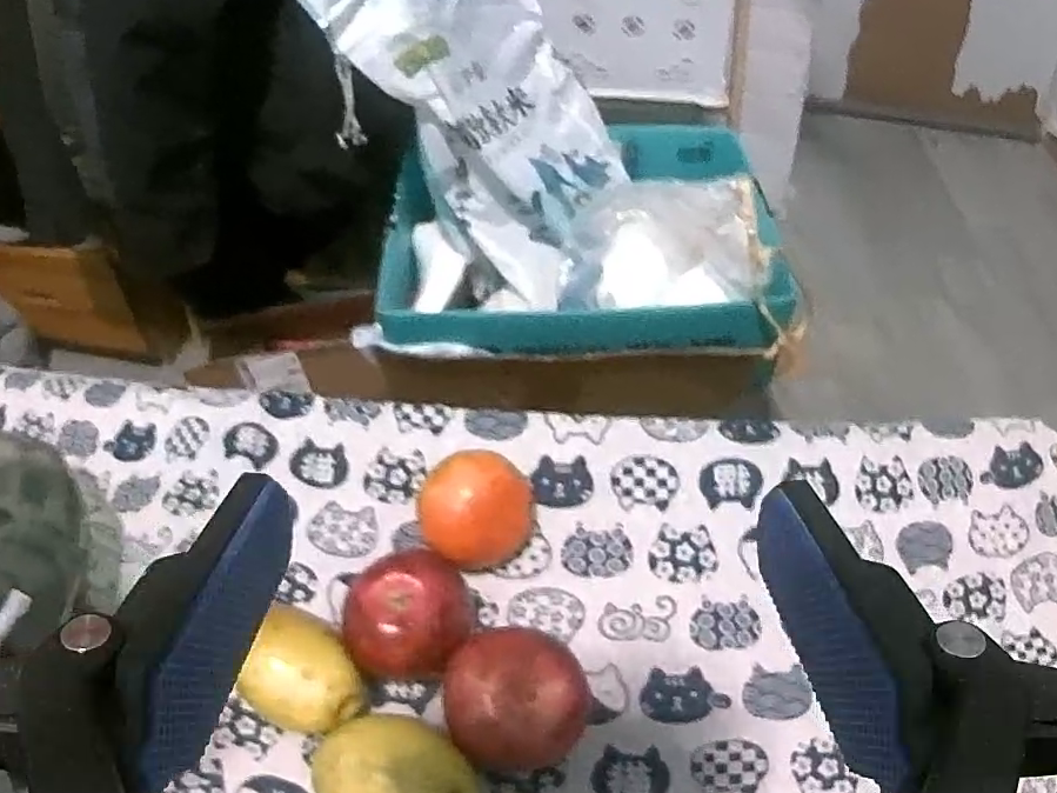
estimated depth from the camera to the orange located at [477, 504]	0.371 m.
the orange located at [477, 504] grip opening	0.062 m.
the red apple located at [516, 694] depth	0.295 m.
